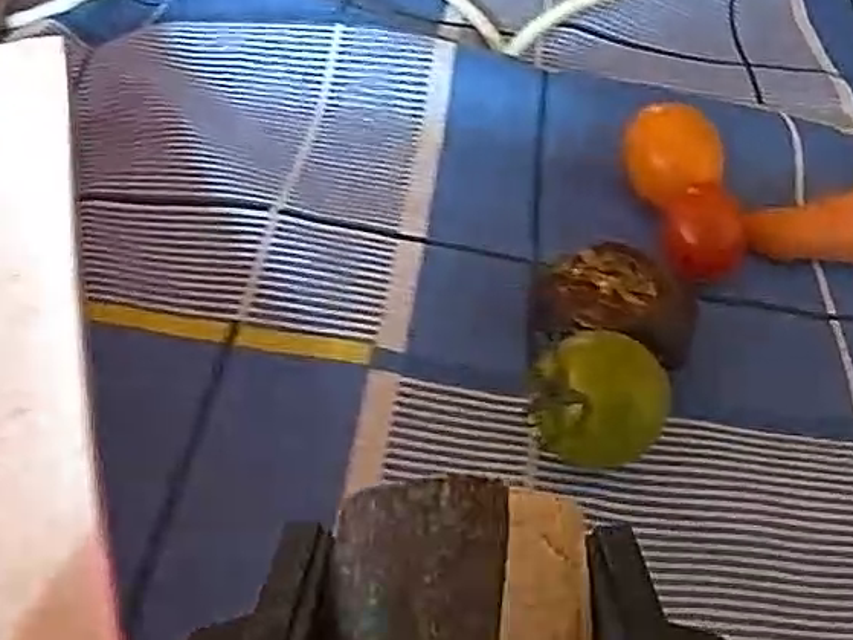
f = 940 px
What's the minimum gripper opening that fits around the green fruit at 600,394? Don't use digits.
Thirty-two millimetres.
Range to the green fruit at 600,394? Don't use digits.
Two hundred six millimetres.
